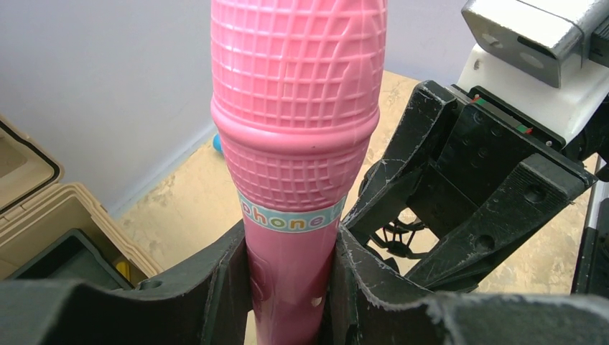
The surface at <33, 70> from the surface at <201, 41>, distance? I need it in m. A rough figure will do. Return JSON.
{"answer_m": 0.28}
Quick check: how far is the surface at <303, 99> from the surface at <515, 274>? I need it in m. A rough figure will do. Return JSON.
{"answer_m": 0.53}
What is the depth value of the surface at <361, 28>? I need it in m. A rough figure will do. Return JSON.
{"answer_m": 0.06}
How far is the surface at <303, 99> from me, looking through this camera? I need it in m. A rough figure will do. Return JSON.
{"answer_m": 0.07}
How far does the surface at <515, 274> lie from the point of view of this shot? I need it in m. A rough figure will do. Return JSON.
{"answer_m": 0.46}
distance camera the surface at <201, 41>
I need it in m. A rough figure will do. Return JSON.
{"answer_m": 0.60}
